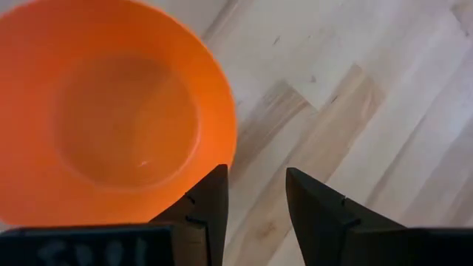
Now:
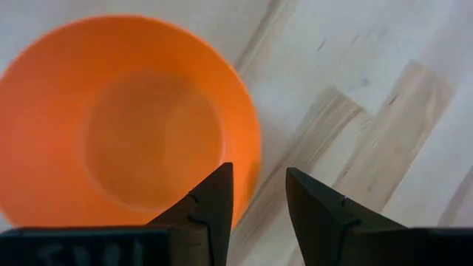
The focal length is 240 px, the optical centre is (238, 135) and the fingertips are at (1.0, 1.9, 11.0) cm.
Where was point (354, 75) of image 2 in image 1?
[303, 72]
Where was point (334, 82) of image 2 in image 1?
[285, 76]
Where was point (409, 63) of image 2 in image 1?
[352, 65]
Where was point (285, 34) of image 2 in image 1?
[243, 26]
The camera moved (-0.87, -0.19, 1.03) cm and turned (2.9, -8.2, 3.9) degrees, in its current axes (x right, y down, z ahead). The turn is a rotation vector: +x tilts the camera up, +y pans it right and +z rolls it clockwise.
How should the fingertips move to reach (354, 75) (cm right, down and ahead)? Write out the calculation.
Same point in image 1: (303, 72)
Lens distortion: small
Without the rotation = (303, 72) rotated by (-2.9, 8.2, -3.9) degrees = (336, 76)
Shift in x = 336 - 354 = -18 px
Pixels from centre = 336 - 238 = 98 px
Depth = (focal length × move right - pixels from centre × move ahead) / shift = (240 × (-0.87) - 98 × 1.03) / (-18) = (-208.8 - 100.94) / (-18) = -309.74 / (-18) = 17.2 cm
Right of the camera = (x - centre x) × depth / focal length = (354 - 238) × 17.2 / 240 = 8.3 cm
Down from the camera = (y - centre y) × depth / focal length = (75 - 135) × 17.2 / 240 = -4.3 cm
From the fingertips = (right, down, depth) - fingertips = (8.3, -4.3, 17.2) - (1.0, 1.9, 11.0) = (7.3, -6.2, 6.2) cm
Would the fingertips close on that exact spot? no
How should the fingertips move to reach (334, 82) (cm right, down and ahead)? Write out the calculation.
Same point in image 1: (285, 76)
Lens distortion: small
Without the rotation = (285, 76) rotated by (-2.9, 8.2, -3.9) degrees = (317, 82)
Shift in x = 317 - 334 = -17 px
Pixels from centre = 317 - 238 = 79 px
Depth = (focal length × move right - pixels from centre × move ahead) / shift = (240 × (-0.87) - 79 × 1.03) / (-17) = (-208.8 - 81.37) / (-17) = -290.17 / (-17) = 17.1 cm
Right of the camera = (x - centre x) × depth / focal length = (334 - 238) × 17.1 / 240 = 6.8 cm
Down from the camera = (y - centre y) × depth / focal length = (82 - 135) × 17.1 / 240 = -3.8 cm
From the fingertips = (right, down, depth) - fingertips = (6.8, -3.8, 17.1) - (1.0, 1.9, 11.0) = (5.8, -5.7, 6.1) cm
Would the fingertips close on that exact spot? no
